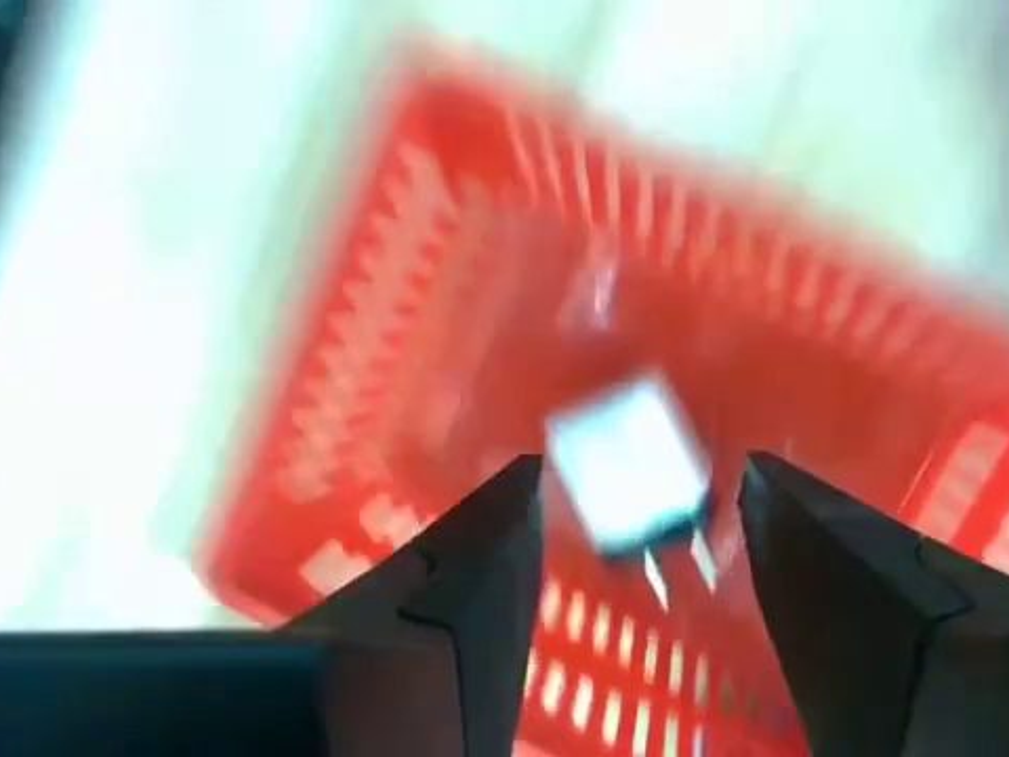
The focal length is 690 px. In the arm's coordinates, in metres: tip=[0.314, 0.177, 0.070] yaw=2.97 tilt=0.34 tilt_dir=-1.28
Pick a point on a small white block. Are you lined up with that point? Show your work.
Small white block: pixel (625, 467)
Where the gripper would land: (670, 438)
Gap right in the picture ≈ -0.011 m
Gap up in the picture ≈ -0.007 m
Picture right, in the arm's axes = (cos(yaw), sin(yaw)) = (cos(2.97), sin(2.97)) = (-0.985, 0.171)
Picture up, in the arm's axes = (-sin(yaw), cos(yaw)) = (-0.171, -0.985)
Move = gap right × picture right + gap up × picture up = -0.011 × (-0.985, 0.171) + (-0.007) × (-0.171, -0.985) = (0.012, 0.005) m
Goal = tip + move = (0.314, 0.177) + (0.012, 0.005) = (0.326, 0.182) m
Length of the move = √(0.012² + 0.005²) = 0.013 m
Lined up (within 0.02 m)? 0.013 < 0.02, so yes
